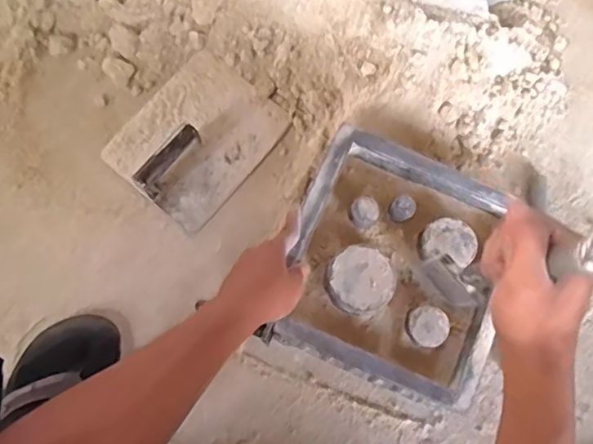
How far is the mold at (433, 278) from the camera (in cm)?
62.0
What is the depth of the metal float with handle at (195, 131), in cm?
73.2
